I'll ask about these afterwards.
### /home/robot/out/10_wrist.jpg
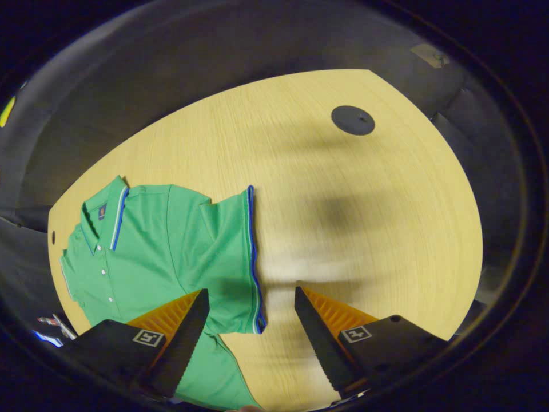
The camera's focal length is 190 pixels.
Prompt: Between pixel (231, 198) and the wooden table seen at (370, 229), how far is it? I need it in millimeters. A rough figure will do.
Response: 139

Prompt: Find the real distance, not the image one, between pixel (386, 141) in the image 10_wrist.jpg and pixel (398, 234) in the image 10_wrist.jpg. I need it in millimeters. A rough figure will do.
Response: 118

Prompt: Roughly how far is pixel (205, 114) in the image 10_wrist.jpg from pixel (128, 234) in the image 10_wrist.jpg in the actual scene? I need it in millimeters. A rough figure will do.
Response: 224

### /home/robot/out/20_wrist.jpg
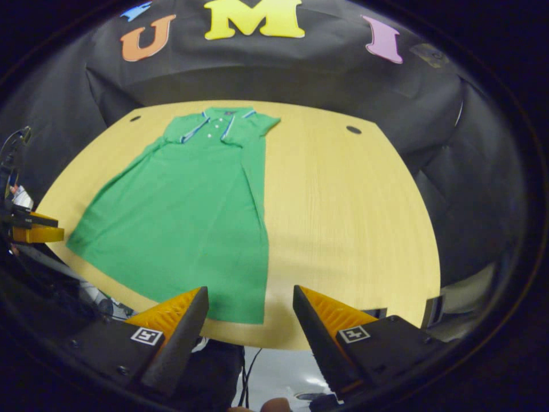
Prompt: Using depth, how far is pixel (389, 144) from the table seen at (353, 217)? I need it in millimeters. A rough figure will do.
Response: 430

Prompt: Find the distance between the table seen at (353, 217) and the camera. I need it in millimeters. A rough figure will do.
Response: 294

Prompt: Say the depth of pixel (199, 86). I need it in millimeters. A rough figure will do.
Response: 538

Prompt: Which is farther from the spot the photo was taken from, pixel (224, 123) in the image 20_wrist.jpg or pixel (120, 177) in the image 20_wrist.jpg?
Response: pixel (224, 123) in the image 20_wrist.jpg

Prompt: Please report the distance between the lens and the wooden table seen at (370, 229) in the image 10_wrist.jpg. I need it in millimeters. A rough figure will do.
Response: 154

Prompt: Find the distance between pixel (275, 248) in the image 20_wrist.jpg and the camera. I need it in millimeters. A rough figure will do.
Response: 246

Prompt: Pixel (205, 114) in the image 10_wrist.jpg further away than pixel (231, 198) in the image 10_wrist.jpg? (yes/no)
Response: yes

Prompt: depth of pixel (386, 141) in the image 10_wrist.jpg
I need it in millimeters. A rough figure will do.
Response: 172

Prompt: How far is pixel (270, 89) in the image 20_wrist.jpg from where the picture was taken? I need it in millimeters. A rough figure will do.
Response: 558

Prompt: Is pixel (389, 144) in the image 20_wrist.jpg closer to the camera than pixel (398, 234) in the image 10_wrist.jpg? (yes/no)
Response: no

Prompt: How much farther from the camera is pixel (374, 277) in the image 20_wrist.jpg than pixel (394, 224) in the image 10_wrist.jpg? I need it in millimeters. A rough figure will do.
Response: 78

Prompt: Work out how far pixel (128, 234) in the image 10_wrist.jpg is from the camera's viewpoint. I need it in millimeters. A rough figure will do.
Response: 188

